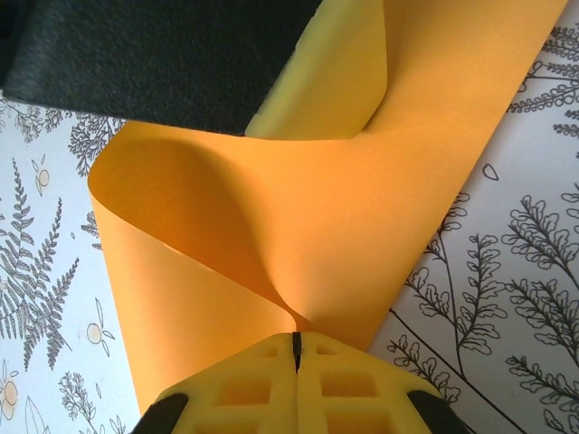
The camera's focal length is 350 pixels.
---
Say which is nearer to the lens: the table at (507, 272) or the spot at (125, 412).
the table at (507, 272)
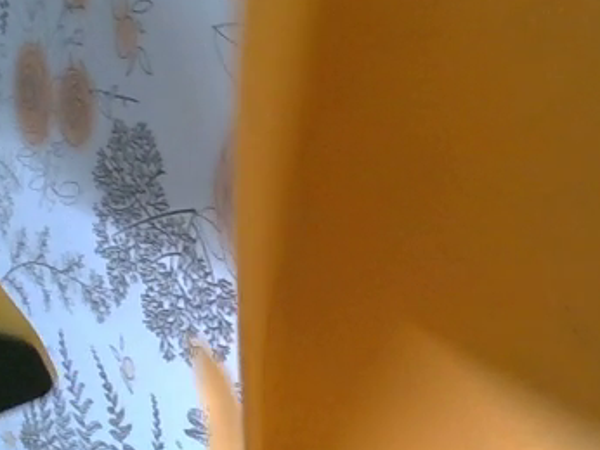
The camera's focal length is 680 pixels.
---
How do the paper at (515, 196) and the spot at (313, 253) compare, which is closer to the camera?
the paper at (515, 196)
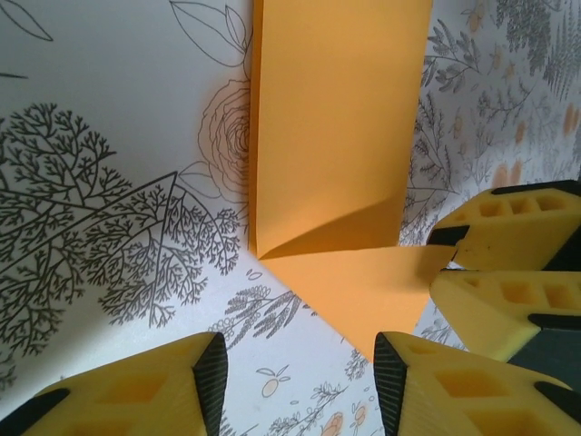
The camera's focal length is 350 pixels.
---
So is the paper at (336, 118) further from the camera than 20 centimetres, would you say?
no
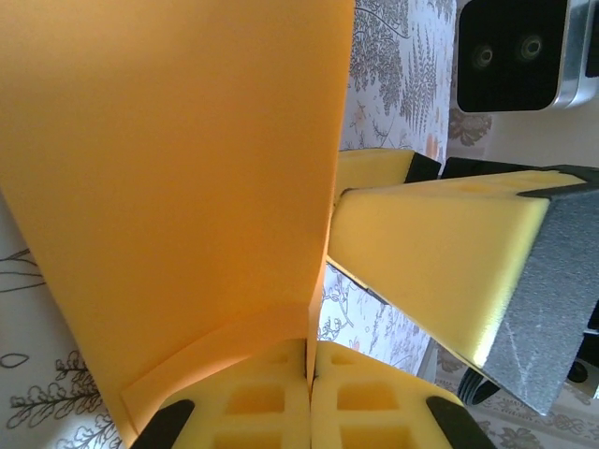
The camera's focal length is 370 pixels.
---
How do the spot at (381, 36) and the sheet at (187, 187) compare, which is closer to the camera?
the sheet at (187, 187)
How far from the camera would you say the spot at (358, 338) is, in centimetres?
approximately 25.4 centimetres
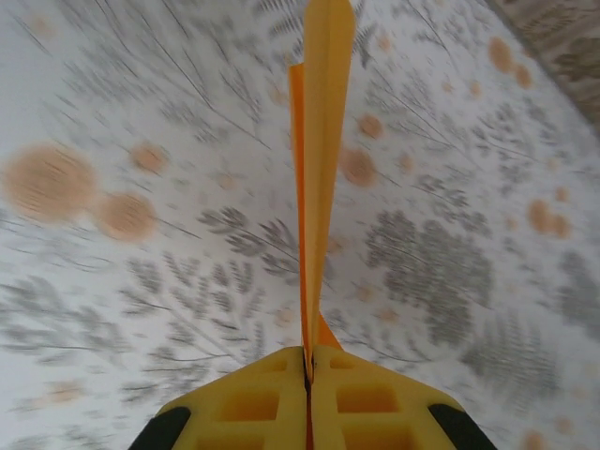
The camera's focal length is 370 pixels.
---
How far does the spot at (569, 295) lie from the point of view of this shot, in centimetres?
approximately 41.2 centimetres
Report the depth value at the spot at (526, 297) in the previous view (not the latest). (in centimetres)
approximately 7.1 centimetres
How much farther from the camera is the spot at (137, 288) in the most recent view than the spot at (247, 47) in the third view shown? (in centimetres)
10.0 centimetres
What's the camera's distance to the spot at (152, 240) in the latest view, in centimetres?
approximately 21.9 centimetres
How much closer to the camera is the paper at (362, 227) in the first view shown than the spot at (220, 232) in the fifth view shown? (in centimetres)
14.9 centimetres
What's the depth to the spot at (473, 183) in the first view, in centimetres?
approximately 8.1 centimetres
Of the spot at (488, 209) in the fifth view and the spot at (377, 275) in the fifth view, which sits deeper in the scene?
the spot at (488, 209) in the fifth view
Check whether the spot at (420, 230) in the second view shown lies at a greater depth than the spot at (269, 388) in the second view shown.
no
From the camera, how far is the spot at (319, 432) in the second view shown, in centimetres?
approximately 14.6 centimetres
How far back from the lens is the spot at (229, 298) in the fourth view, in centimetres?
approximately 10.8 centimetres
